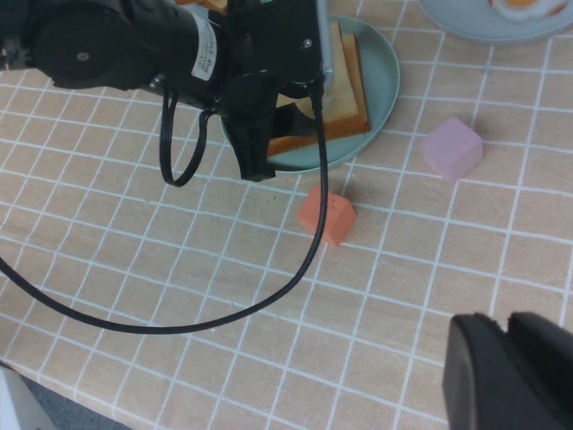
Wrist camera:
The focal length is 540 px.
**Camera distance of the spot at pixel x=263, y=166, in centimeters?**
~40.7 cm.

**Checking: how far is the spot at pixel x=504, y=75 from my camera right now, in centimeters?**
~50.5 cm.

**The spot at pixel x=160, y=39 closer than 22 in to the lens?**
Yes.

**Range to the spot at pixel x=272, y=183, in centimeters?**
~53.6 cm.

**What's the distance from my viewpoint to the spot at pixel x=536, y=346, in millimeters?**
~95 mm.

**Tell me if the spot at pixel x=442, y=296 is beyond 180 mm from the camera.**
Yes.

